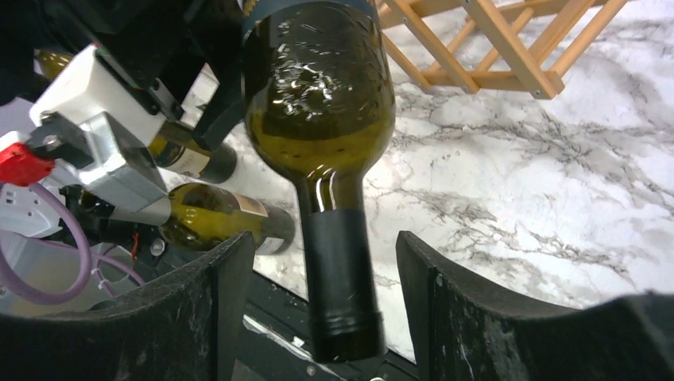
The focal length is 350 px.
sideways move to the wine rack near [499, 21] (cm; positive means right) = 13
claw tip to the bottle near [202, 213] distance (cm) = 24
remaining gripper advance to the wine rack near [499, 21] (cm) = 19
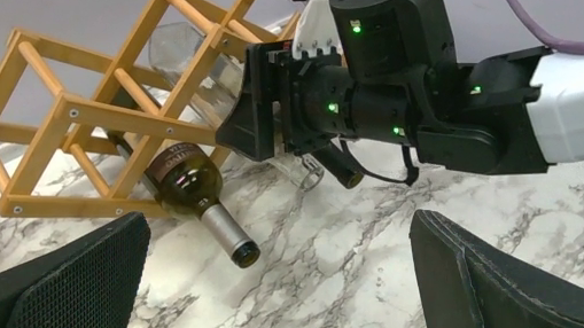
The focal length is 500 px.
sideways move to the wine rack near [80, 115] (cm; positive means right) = -18
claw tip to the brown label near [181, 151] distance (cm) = 40
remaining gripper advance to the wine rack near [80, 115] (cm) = 22
